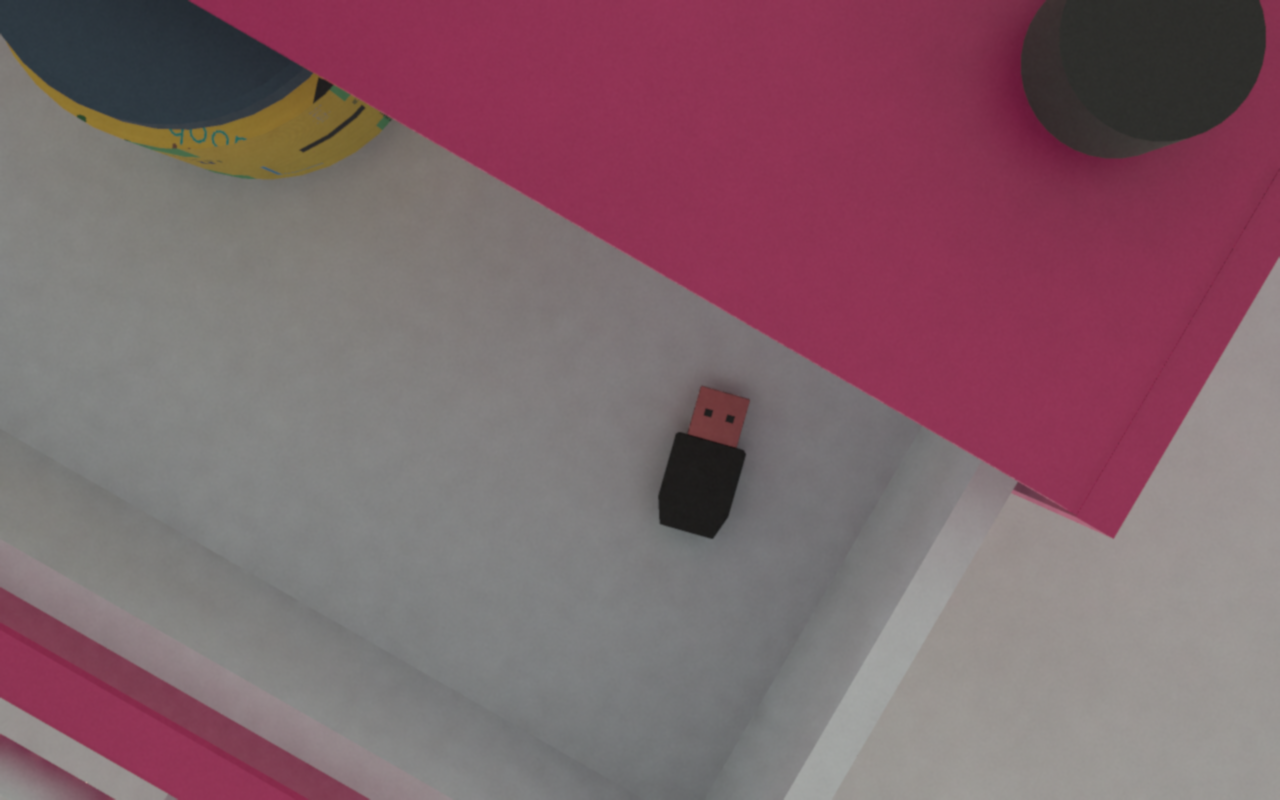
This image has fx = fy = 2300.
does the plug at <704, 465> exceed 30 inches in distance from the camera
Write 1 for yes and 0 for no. 0
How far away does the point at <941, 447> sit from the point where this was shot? 19.6 inches.
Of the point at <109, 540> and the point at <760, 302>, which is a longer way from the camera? The point at <109, 540>.
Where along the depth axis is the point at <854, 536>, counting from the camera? 21.4 inches.
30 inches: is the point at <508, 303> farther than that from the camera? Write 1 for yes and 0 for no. 0
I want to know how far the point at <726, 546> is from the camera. 21.5 inches.
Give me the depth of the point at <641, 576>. 21.5 inches.
